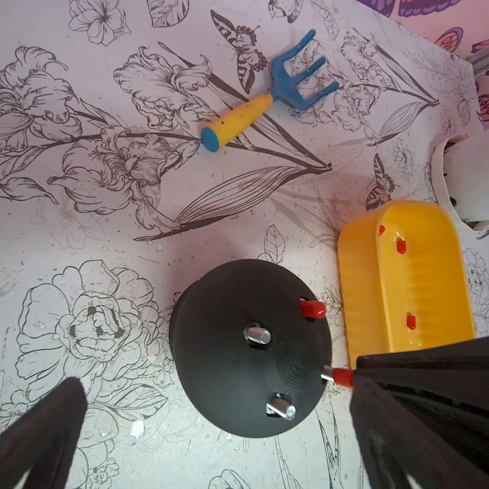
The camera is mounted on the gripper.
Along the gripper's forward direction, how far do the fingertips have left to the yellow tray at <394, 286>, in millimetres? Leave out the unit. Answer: 256
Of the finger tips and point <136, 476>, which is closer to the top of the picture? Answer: the finger tips
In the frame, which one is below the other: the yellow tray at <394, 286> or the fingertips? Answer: the fingertips
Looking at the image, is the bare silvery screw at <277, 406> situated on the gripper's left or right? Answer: right
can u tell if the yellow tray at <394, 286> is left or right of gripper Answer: right
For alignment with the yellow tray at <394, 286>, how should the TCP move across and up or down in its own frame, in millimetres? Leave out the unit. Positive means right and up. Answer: 248, -142
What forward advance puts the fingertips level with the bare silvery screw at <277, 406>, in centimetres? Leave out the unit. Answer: 3.6
